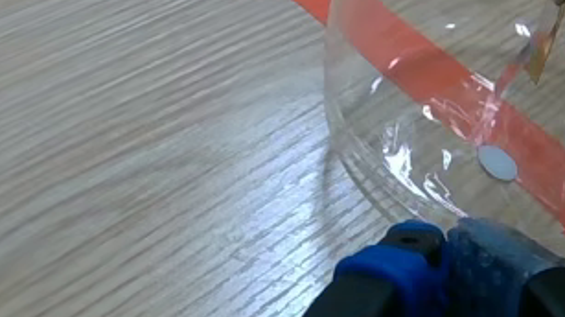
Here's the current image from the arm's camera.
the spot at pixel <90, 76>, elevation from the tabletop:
0.0 cm
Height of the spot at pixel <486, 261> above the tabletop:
4.6 cm
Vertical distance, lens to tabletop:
13.8 cm
